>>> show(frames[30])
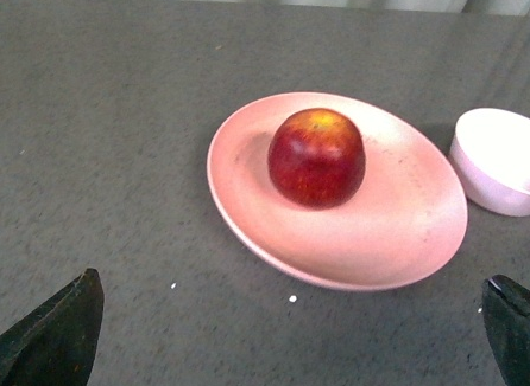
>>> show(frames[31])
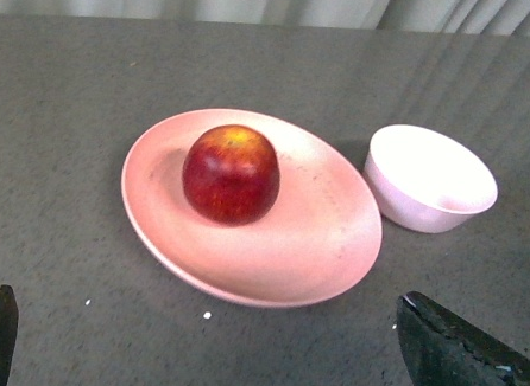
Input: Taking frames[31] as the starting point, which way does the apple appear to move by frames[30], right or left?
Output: Right.
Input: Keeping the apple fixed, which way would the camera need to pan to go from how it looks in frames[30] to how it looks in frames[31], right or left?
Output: Right.
